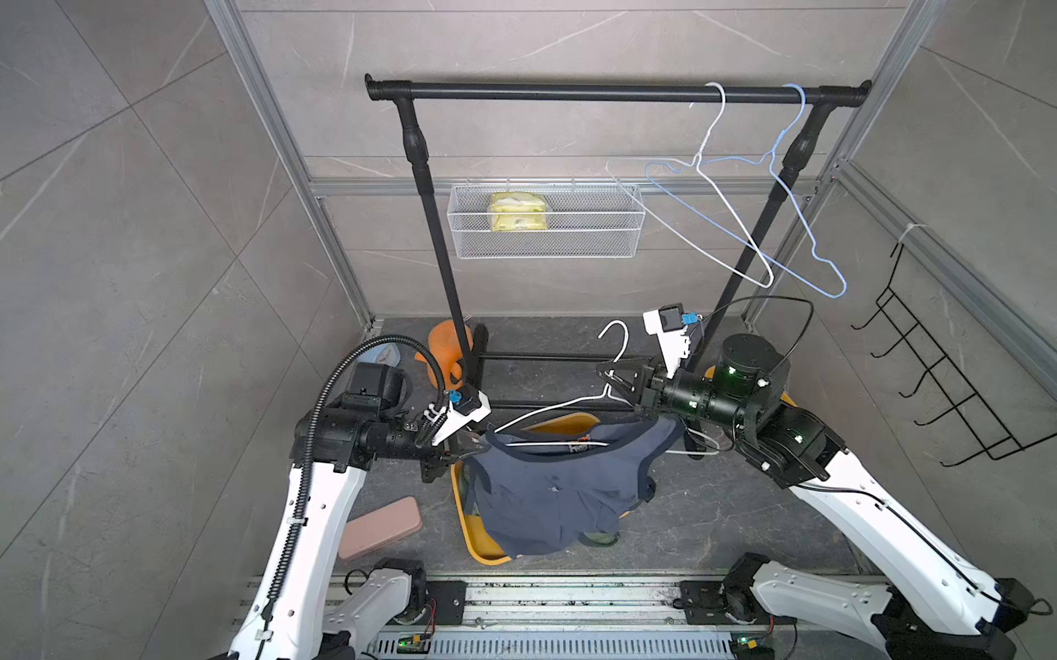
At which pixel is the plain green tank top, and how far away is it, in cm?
(601, 537), 76.5 cm
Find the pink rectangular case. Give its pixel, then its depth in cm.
(361, 533), 83.9 cm
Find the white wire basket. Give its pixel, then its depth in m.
(507, 220), 0.879 m
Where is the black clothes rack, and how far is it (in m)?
(799, 152), 0.577 m
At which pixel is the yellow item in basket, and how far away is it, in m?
(511, 212), 0.887 m
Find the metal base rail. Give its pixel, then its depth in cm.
(503, 620), 74.6 cm
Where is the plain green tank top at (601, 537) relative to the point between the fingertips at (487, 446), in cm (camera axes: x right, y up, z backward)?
20.1, -20.5, -12.9
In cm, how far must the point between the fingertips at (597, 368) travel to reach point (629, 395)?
6.1
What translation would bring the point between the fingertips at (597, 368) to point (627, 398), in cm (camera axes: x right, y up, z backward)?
3.8, -4.0, 3.0
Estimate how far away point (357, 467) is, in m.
0.44
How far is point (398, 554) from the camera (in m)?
0.82
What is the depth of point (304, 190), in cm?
92.4
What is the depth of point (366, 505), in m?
0.88
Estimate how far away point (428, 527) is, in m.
0.84
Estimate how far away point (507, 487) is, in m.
0.69
